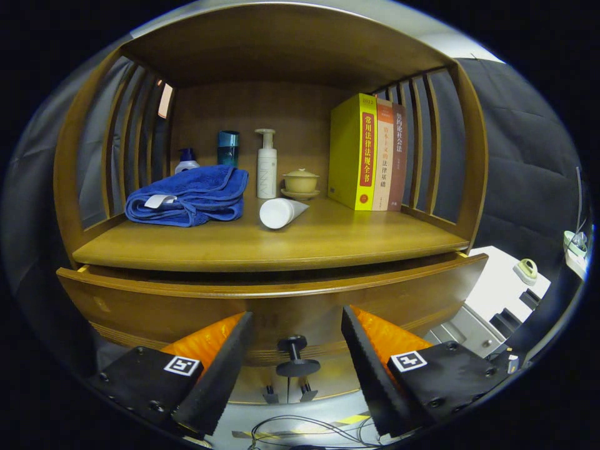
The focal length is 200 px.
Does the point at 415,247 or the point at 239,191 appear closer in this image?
the point at 415,247

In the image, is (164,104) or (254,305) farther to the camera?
(164,104)

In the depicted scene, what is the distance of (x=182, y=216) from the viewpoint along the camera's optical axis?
9.96 inches

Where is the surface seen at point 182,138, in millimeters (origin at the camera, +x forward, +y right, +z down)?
(427, -304, -265)

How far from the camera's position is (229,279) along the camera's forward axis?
182 mm

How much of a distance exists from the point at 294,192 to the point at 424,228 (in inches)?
11.30

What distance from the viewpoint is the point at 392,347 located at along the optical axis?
0.270 ft

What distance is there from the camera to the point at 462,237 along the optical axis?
25.5 centimetres

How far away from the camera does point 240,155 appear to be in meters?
0.48

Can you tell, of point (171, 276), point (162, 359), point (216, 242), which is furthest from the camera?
point (216, 242)

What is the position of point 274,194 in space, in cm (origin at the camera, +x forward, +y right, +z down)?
(48.8, -6.2, -8.4)

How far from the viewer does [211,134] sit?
44.3 centimetres

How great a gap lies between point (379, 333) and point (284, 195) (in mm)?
445

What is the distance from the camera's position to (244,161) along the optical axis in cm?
48.6

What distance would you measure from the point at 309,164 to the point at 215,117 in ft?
0.96

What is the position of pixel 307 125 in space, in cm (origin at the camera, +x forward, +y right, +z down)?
(48.9, 2.2, -30.7)

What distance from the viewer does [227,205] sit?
0.27 meters

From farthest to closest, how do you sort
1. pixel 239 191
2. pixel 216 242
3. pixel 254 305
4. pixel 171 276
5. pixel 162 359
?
pixel 239 191, pixel 216 242, pixel 171 276, pixel 254 305, pixel 162 359

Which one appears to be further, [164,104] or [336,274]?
[164,104]

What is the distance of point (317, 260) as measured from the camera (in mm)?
192

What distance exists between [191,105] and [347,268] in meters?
0.57

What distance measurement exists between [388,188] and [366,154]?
9.6 centimetres

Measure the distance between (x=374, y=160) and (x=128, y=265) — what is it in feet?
1.44
